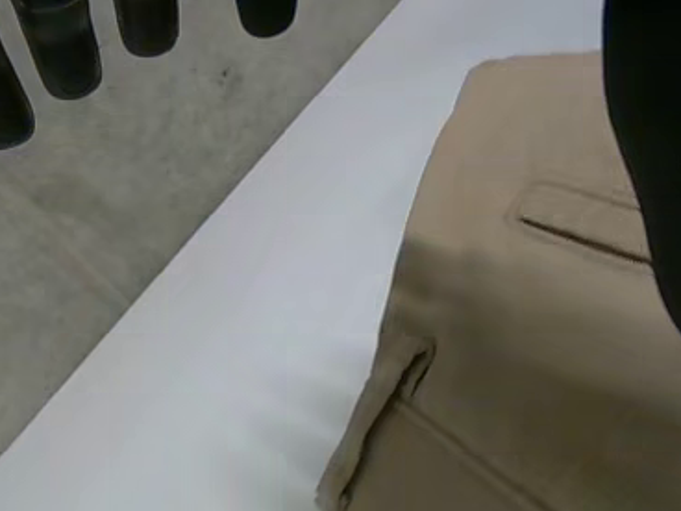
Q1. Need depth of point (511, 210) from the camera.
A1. about 203 mm

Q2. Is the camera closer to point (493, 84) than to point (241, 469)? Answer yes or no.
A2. yes

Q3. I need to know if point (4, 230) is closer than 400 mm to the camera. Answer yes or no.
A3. no

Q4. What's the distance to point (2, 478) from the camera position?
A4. about 529 mm

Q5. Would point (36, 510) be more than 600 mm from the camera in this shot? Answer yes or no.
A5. no

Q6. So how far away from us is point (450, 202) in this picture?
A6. about 226 mm

